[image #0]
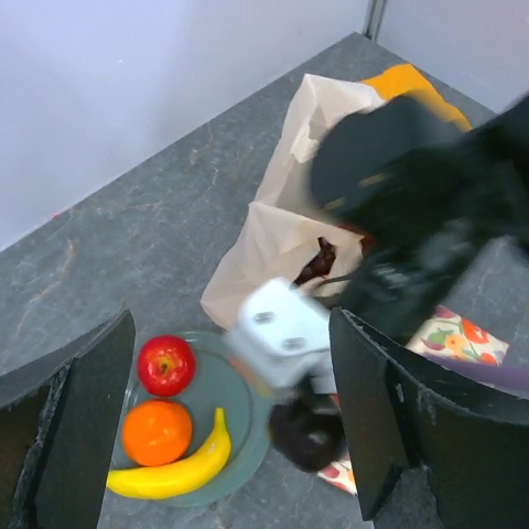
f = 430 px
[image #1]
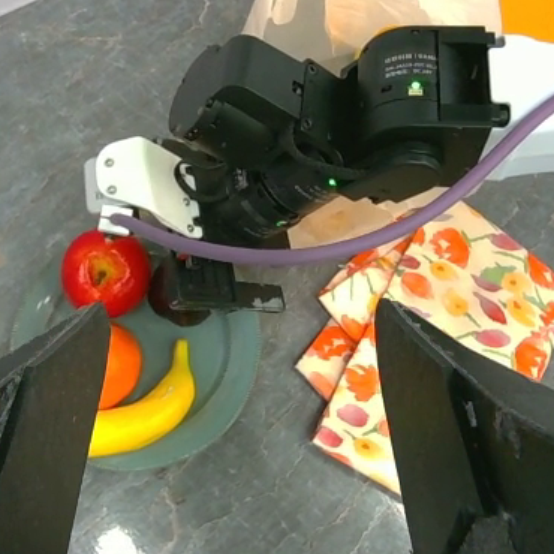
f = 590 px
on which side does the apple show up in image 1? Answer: Left
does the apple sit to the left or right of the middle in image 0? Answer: Left
